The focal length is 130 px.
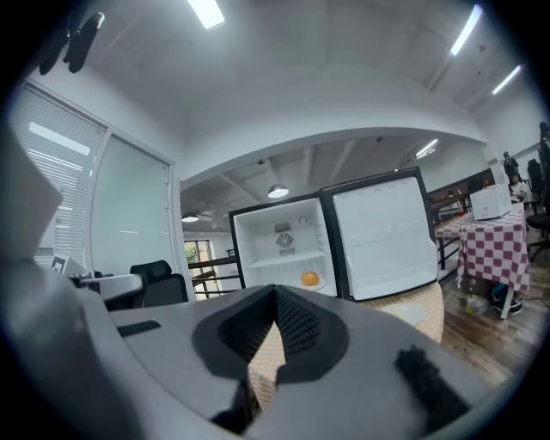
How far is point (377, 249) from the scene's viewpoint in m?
0.39

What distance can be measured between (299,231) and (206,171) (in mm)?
1597

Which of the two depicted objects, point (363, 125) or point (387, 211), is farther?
point (363, 125)

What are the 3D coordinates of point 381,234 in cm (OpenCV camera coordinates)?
(37.8, 5.3, 38.4)

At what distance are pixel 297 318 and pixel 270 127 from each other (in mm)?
1904

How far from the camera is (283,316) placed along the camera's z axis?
8.7 cm

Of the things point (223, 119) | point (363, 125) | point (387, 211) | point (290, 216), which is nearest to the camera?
point (387, 211)

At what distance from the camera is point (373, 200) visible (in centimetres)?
40.3

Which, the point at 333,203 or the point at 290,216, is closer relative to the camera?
the point at 333,203

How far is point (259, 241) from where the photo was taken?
0.74 meters

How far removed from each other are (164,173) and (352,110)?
2.73m

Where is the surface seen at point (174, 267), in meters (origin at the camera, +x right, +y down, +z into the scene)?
(-1.192, 0.568, 1.239)

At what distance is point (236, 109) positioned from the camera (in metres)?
1.66

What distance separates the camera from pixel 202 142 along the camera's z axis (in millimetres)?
1716

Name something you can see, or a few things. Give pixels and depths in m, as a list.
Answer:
- bun (309, 278): 0.589 m

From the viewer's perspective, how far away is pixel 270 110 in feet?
5.05

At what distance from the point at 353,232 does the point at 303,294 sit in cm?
42.5

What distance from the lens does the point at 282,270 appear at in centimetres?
71.3
